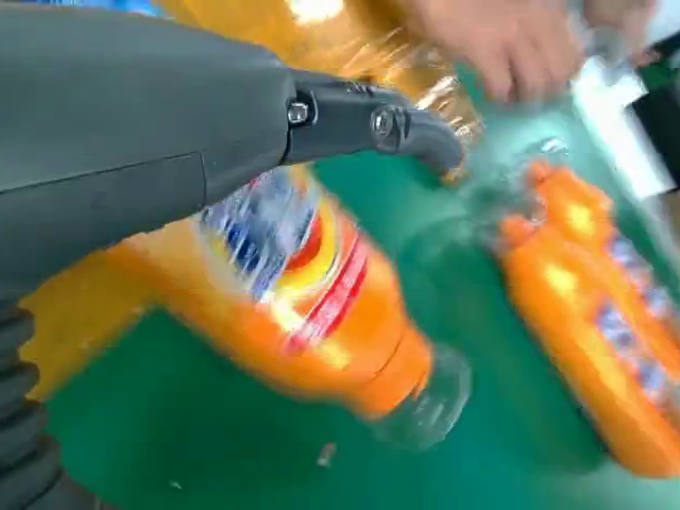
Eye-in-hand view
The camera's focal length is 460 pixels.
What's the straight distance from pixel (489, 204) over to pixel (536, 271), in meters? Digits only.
0.093
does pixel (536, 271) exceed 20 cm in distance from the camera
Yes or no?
Yes
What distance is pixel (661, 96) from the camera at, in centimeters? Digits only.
81.8
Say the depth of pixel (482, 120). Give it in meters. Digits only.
0.489
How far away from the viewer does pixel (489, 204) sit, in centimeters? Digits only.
43.9
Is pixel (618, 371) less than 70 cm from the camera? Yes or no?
Yes
